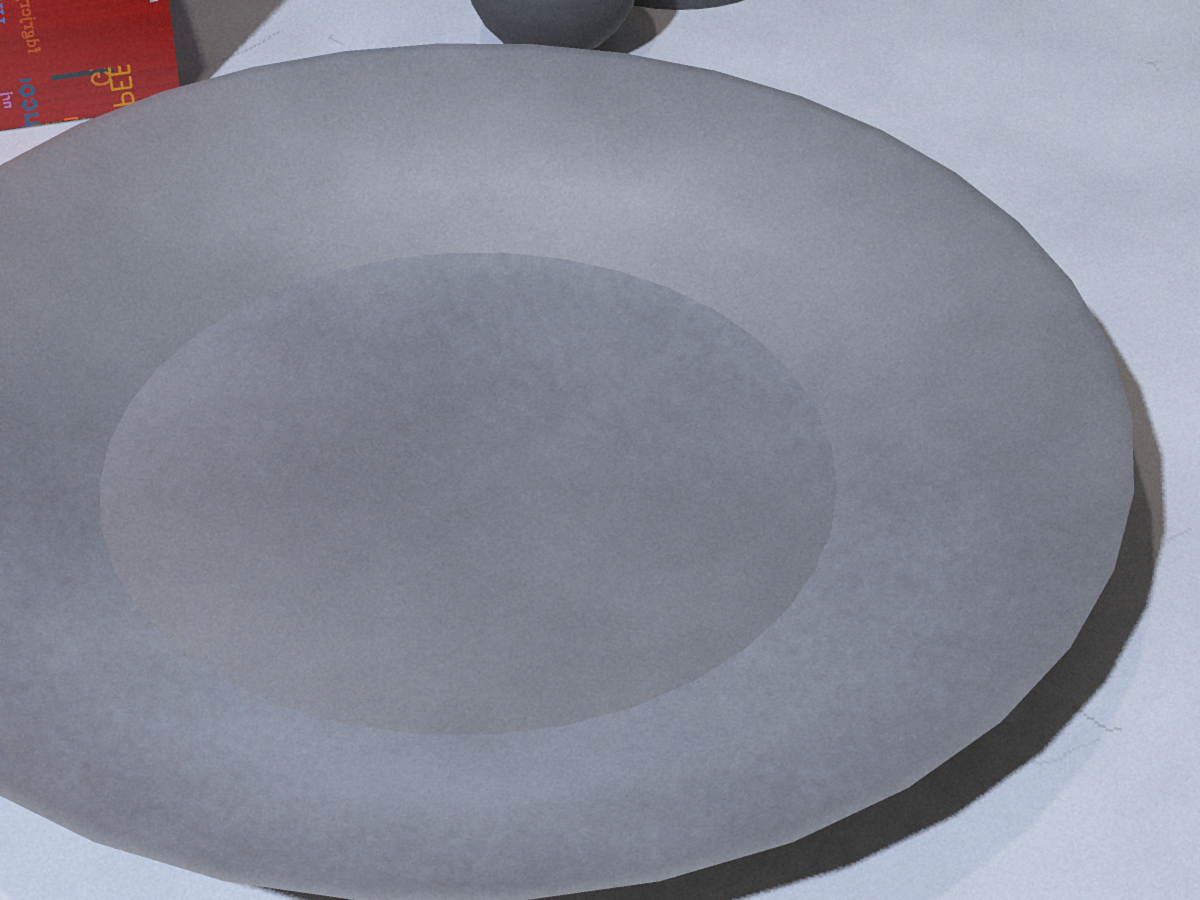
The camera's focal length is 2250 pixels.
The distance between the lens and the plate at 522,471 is 403 mm.
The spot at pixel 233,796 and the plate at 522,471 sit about 96 mm from each other.
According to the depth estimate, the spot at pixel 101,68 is 490 mm from the camera.
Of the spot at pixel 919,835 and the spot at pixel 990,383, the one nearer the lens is the spot at pixel 919,835.
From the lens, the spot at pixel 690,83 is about 469 mm away.
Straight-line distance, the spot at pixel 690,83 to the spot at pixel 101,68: 129 mm.
